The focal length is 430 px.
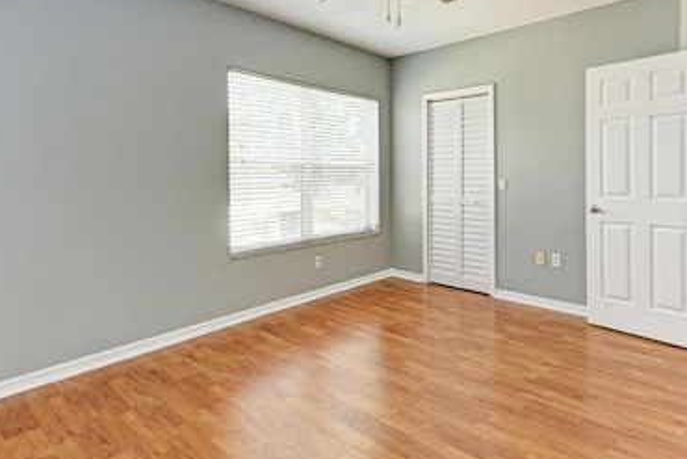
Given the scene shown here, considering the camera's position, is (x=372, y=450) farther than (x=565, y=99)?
No

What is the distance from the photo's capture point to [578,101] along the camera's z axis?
11.2ft

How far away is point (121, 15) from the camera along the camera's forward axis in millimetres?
2868

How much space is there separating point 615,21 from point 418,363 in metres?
3.04

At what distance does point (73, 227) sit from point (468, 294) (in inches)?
133

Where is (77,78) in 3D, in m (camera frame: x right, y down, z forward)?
(-1.66, -0.97, 2.75)

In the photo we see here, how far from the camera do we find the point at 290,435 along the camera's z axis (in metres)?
2.23

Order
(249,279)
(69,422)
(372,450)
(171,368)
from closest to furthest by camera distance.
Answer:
(372,450) → (69,422) → (171,368) → (249,279)

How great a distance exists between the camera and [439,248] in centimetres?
471

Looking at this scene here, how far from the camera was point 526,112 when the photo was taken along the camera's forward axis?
380 cm

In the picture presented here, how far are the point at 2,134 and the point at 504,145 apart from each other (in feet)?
12.4

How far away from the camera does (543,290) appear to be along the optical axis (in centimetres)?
390

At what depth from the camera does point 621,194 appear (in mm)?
3125

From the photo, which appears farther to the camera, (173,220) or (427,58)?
(427,58)

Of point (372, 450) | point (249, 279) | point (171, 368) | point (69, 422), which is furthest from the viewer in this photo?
point (249, 279)

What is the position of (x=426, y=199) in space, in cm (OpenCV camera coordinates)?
(94, -36, 470)

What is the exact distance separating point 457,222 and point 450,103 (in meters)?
1.27

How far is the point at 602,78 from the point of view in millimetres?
3086

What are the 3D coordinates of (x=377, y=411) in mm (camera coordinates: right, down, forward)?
(196, 912, 2381)

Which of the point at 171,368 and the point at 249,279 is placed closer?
the point at 171,368

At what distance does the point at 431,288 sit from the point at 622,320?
5.98 ft

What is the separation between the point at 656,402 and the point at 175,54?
3.73 metres

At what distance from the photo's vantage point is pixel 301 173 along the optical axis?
13.6 feet
